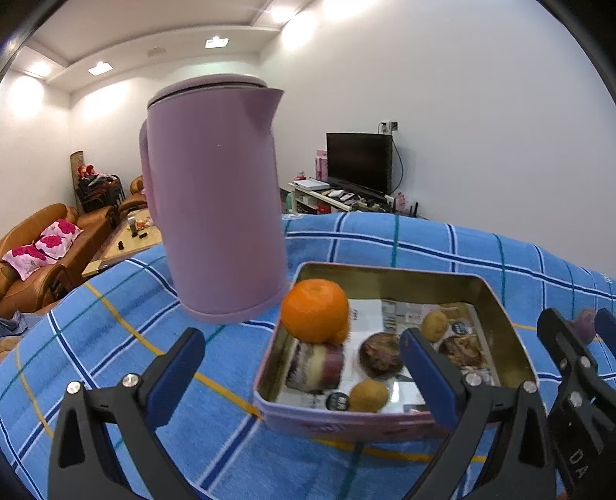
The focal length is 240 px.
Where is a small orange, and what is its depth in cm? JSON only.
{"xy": [315, 308], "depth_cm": 14.7}
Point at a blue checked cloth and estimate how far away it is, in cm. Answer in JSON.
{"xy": [219, 445], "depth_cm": 11.6}
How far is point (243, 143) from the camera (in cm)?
16.6
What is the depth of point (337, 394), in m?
0.156
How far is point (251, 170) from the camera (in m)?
0.182
